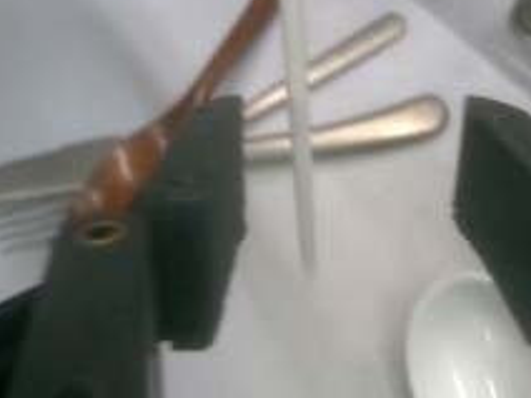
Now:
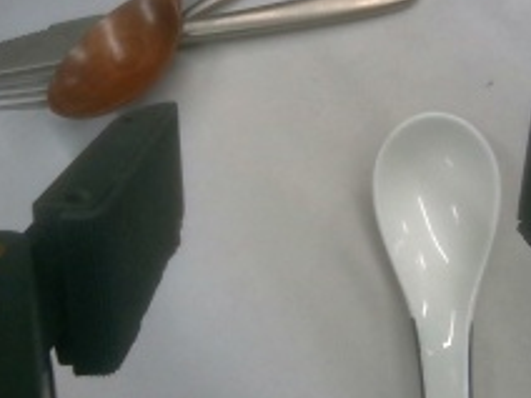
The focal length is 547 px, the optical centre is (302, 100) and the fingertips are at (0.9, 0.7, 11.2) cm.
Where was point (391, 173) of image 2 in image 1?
[426, 333]
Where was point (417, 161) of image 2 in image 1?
[452, 321]
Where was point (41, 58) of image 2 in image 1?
[54, 182]
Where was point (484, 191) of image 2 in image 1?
[527, 374]
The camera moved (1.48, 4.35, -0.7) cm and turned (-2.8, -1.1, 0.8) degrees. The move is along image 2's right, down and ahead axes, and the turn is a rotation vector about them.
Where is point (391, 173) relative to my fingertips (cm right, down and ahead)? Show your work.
Same point in image 1: (426, 333)
Lens distortion: small
Without the rotation = (426, 333) rotated by (2.8, 1.1, -0.8) degrees = (438, 301)
Disparity in y = 301 - 173 = 128 px
Pixels from centre = 301 - 100 = 201 px
Depth = (focal length * move down - pixels from centre * move ahead) / disparity = (547 * 4.35 - 201 * (-0.7)) / 128 = (2379.45 - (-140.7)) / 128 = 2520.15 / 128 = 19.7 cm
Right of the camera = (x - centre x) * depth / focal length = (391 - 302) * 19.7 / 547 = 3.2 cm
Down from the camera = (y - centre y) * depth / focal length = (173 - 100) * 19.7 / 547 = 2.6 cm
Offset = (right, down, depth) - fingertips = (3.2, 2.6, 19.7) - (0.9, 0.7, 11.2) = (2.3, 1.9, 8.5) cm
Would the fingertips close on that exact spot? no
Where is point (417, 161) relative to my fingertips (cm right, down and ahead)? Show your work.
Same point in image 1: (452, 321)
Lens distortion: small
Without the rotation = (452, 321) rotated by (2.8, 1.1, -0.8) degrees = (463, 289)
Disparity in y = 289 - 161 = 128 px
Pixels from centre = 289 - 100 = 189 px
Depth = (focal length * move down - pixels from centre * move ahead) / disparity = (547 * 4.35 - 189 * (-0.7)) / 128 = (2379.45 - (-132.3)) / 128 = 2511.75 / 128 = 19.6 cm
Right of the camera = (x - centre x) * depth / focal length = (417 - 302) * 19.6 / 547 = 4.1 cm
Down from the camera = (y - centre y) * depth / focal length = (161 - 100) * 19.6 / 547 = 2.2 cm
Offset = (right, down, depth) - fingertips = (4.1, 2.2, 19.6) - (0.9, 0.7, 11.2) = (3.2, 1.5, 8.4) cm
Would the fingertips close on that exact spot? no
